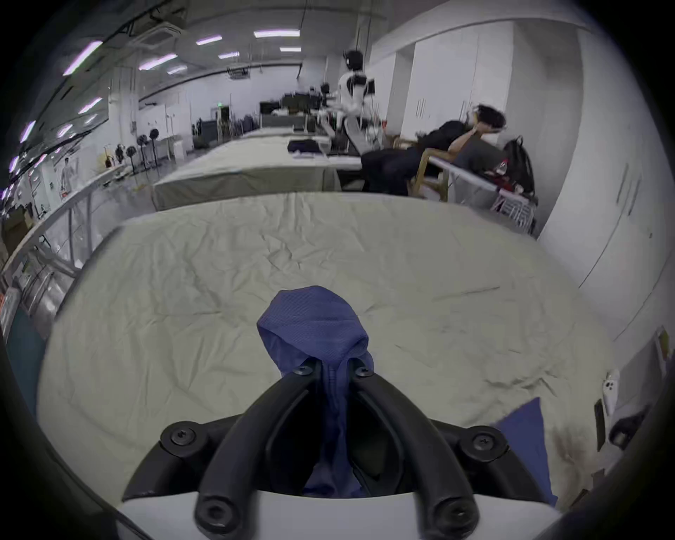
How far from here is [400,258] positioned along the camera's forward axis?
44.5cm

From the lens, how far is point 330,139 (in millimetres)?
3519

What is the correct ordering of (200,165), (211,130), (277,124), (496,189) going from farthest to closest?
(211,130) > (277,124) > (200,165) > (496,189)

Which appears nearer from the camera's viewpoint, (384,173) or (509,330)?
(509,330)

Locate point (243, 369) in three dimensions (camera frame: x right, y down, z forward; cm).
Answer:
(-12.7, 13.3, 23.0)

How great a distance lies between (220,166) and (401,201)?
1065 mm

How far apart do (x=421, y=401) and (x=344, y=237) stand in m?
0.379

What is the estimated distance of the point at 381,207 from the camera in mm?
635

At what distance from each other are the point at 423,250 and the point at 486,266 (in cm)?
21.1

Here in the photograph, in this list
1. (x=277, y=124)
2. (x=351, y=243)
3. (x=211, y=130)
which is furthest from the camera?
(x=211, y=130)

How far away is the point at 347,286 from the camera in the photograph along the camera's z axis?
36.4cm

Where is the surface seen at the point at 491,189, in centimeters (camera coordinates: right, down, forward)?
(74.4, -39.6, 72.9)

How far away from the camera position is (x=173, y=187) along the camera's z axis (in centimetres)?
83.2

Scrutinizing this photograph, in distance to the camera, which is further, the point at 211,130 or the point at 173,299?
the point at 211,130

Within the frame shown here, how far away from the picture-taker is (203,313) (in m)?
0.280

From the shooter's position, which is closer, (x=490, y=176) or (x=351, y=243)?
(x=351, y=243)

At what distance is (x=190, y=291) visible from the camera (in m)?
0.308

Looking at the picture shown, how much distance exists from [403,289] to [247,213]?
461mm

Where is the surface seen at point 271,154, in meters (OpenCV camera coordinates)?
(-0.469, -0.823, 1.214)

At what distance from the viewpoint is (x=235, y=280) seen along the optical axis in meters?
0.343

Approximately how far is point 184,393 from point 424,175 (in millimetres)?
1617

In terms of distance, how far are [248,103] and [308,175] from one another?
696.3 cm

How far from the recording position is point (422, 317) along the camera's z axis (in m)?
0.328
